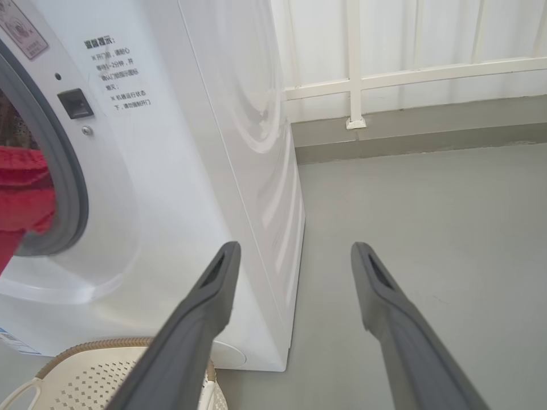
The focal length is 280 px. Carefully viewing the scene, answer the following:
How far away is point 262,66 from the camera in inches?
16.65

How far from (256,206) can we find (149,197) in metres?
0.134

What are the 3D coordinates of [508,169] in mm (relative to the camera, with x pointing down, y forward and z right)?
(-103, 761, 682)

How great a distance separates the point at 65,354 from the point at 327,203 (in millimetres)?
672

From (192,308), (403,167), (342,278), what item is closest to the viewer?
(192,308)

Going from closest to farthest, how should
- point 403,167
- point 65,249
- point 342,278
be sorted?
1. point 65,249
2. point 342,278
3. point 403,167

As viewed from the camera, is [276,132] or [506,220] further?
[506,220]

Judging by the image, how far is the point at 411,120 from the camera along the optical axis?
1.000m

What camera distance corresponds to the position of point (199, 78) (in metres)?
0.231

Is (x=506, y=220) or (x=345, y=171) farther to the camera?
(x=345, y=171)

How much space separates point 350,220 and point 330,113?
0.537 m

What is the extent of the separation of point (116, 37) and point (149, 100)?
42 mm

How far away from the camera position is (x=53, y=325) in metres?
0.468

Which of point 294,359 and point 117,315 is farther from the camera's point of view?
point 294,359

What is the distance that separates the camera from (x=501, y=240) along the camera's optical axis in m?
0.580

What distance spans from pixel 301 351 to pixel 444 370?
0.495 metres

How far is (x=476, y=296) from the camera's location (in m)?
0.496

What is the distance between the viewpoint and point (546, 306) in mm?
449

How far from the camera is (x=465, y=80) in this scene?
38.48 inches

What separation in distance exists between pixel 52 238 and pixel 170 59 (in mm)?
290

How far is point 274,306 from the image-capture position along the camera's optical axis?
16.33 inches

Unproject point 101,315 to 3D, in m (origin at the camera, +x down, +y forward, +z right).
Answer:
(0.163, 0.416, -0.252)

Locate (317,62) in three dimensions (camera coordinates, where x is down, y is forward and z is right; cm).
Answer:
(-50.2, 97.4, 15.6)
